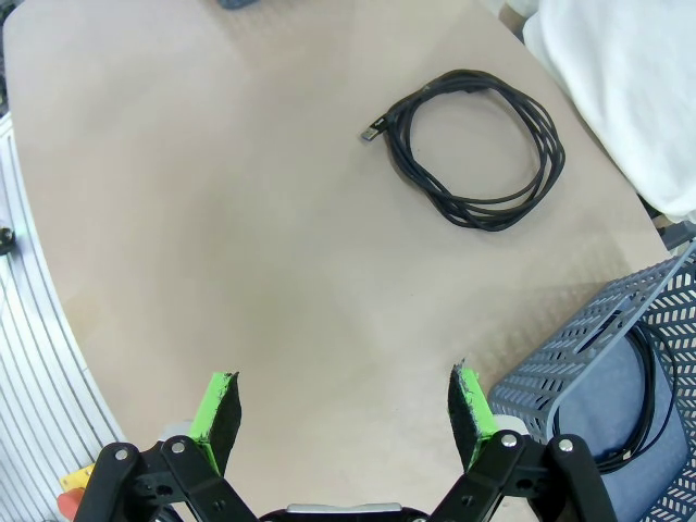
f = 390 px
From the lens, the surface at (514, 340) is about 0.335 metres away.
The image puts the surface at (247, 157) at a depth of 0.352 metres.
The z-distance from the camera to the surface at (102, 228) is 0.334 metres.
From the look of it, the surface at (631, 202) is 0.368 metres from the camera.
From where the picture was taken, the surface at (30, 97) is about 0.357 metres away.
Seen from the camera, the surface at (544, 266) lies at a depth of 0.349 metres.
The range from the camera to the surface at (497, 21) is 0.401 metres.
